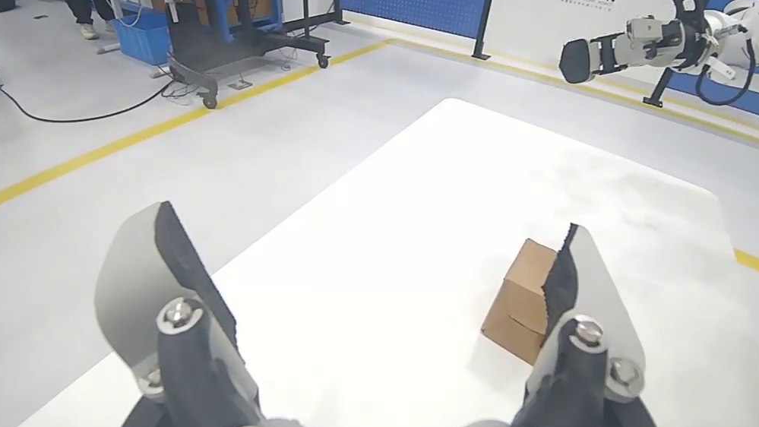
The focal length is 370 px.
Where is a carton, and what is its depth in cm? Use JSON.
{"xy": [519, 298], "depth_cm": 34.1}
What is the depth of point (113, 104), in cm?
199.1
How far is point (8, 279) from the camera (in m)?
1.06
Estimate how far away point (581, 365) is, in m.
0.07
